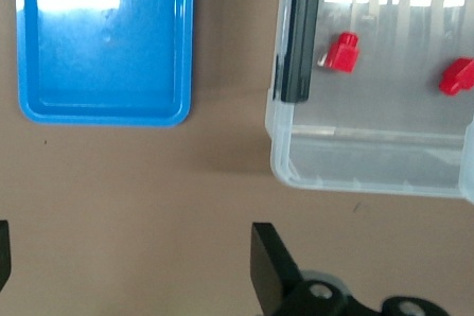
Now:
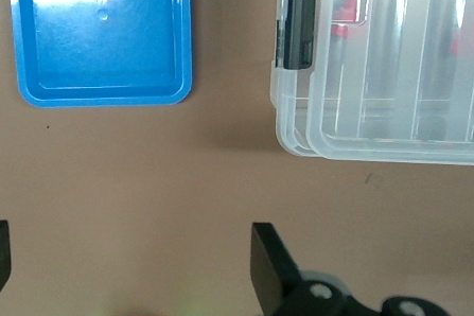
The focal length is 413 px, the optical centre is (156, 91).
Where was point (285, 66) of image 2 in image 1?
[282, 99]
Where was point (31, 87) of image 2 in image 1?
[31, 102]
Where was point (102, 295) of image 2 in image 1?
[89, 311]
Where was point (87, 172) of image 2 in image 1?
[82, 188]
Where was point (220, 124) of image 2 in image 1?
[214, 148]
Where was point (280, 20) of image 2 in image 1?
[279, 55]
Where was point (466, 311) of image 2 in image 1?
out of view
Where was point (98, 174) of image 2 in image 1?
[92, 191]
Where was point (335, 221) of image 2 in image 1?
[322, 247]
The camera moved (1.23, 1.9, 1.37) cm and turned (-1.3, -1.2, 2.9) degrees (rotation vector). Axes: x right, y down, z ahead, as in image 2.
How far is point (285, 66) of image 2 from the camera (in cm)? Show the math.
Same point in image 1: (282, 99)
Lens distortion: small
With the camera's turn undone = (282, 99) rotated by (1.3, 1.2, -2.9) degrees = (292, 83)
Parallax in y = 83 - 66 = 17 px
Pixels from centre = 83 - 91 = -8 px
Depth = (focal length · move down - pixels from centre · move ahead) / parallax = (413 · 1.9 - (-8) · 1.37) / 17 = (784.7 - (-10.96)) / 17 = 795.66 / 17 = 46.8 cm
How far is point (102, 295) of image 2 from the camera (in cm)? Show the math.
Same point in image 1: (89, 311)
Lens distortion: small
With the camera's turn undone = (89, 311) rotated by (1.3, 1.2, -2.9) degrees = (109, 301)
Parallax in x = 109 - 102 = 7 px, too small to triangulate
Estimated depth ≈ 71.0 cm
